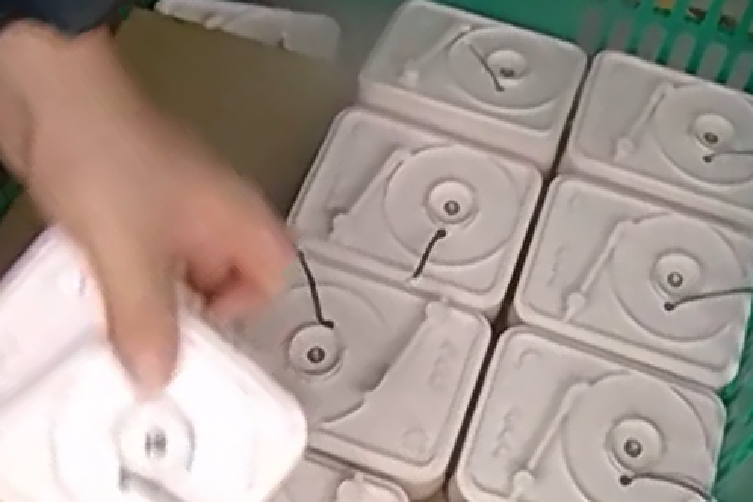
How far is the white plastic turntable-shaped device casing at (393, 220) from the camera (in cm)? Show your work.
Edges: (312, 163), (524, 244)
Physical span ~ 12.6 cm
Span in the image = sqrt((524 - 312)**2 + (244 - 163)**2) = 227 px
Focal length ~ 1070 px
Distance from the camera = focal length * physical span / span in the image = 1070 * 12.6 / 227 = 59.4 cm
